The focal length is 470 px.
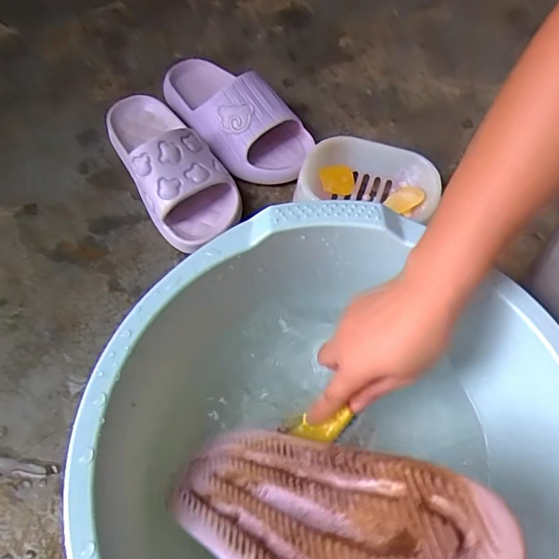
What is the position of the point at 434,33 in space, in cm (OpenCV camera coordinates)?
(24.9, -39.5, 76.3)

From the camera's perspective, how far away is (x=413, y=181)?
1.812 feet

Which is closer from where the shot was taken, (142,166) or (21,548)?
(21,548)

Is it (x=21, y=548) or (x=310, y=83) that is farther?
(x=310, y=83)

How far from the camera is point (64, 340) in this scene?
19.78 inches

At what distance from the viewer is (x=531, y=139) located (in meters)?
0.309

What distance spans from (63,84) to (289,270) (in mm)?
524

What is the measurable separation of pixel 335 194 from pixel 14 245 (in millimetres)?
382

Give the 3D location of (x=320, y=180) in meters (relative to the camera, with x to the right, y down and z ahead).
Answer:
(0.047, -0.116, 0.553)

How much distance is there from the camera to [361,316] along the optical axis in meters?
0.363

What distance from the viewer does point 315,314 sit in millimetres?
476

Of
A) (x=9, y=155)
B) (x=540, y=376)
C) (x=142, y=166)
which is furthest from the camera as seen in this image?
(x=9, y=155)

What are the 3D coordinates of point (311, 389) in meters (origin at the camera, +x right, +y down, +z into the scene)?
(0.030, 0.102, 0.441)

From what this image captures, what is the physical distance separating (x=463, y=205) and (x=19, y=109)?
0.656m

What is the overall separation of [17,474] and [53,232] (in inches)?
10.60

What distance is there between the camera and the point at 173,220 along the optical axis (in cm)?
54.4

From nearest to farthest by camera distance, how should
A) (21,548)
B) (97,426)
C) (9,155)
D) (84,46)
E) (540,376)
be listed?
(97,426) → (540,376) → (21,548) → (9,155) → (84,46)

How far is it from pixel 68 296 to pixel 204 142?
0.777ft

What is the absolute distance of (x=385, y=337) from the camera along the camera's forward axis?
1.137 feet

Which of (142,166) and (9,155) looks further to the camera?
(9,155)

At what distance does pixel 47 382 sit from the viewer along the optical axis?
18.83 inches

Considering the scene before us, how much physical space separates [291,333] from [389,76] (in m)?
0.441

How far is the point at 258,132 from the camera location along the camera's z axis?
57.9 centimetres
